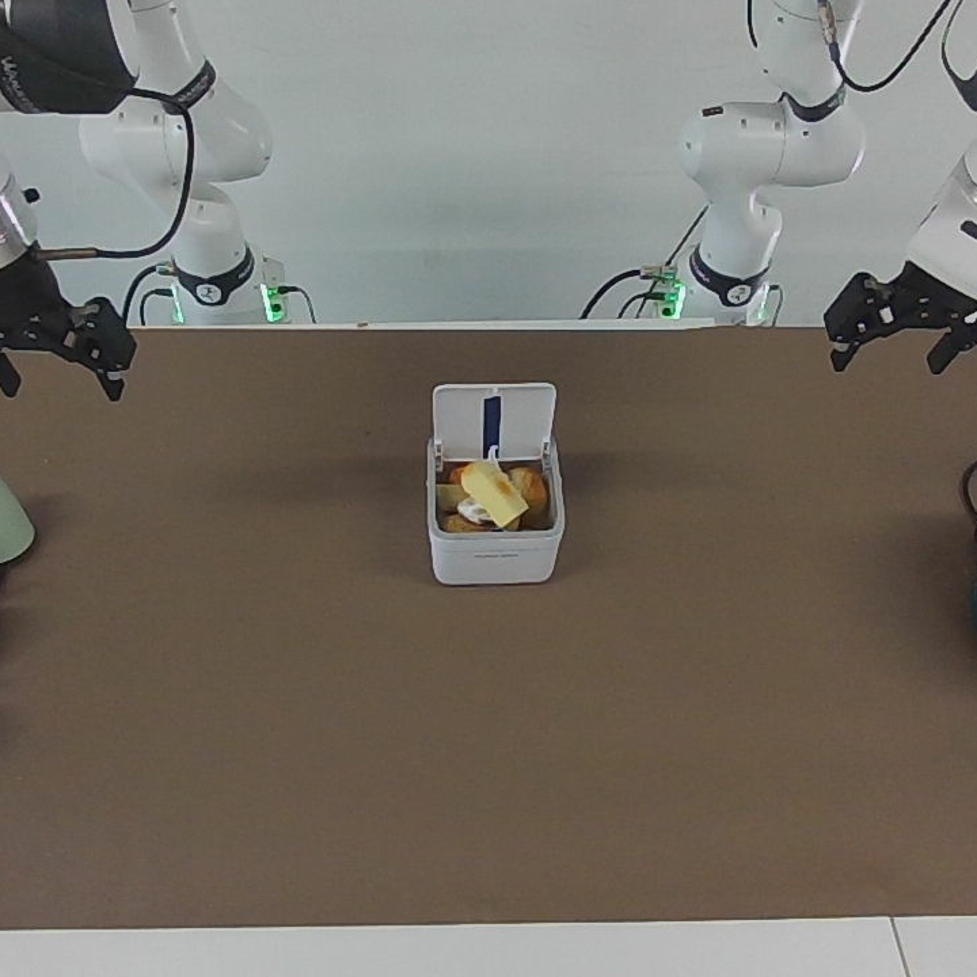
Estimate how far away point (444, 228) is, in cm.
185.6
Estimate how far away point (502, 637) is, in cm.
95.5
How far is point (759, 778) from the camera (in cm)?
86.6
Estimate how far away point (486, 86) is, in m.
1.592
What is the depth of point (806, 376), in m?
1.200
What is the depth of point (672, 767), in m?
0.872
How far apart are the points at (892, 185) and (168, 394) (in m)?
1.576
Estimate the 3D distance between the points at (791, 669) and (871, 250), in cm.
138.8
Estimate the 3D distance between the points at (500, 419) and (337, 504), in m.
0.256
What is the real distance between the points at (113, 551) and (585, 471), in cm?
60.0
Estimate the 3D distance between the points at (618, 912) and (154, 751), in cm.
49.5
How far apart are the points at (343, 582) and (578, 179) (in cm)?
115.6
